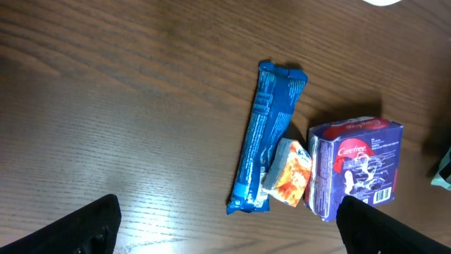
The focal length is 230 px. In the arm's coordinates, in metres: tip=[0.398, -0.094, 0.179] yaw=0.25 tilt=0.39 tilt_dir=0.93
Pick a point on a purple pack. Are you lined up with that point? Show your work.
Purple pack: pixel (354, 144)
Going straight down, the gripper lands at: (177, 124)
Error right in the image ≈ 0.205 m
Error up in the image ≈ -0.026 m
Image right, in the arm's axes = (cos(yaw), sin(yaw)) = (cos(0.25), sin(0.25)) = (0.969, 0.247)
Image up, in the arm's axes = (-sin(yaw), cos(yaw)) = (-0.247, 0.969)
Move = error right × image right + error up × image up = 0.205 × (0.969, 0.247) + (-0.026) × (-0.247, 0.969) = (0.205, 0.025) m
Goal = tip + move = (0.398, -0.094) + (0.205, 0.025) = (0.603, -0.069) m
Distance to move = √(0.205² + 0.025²) = 0.207 m
Lined up (within 0.02 m)? 0.207 ≥ 0.02, so no
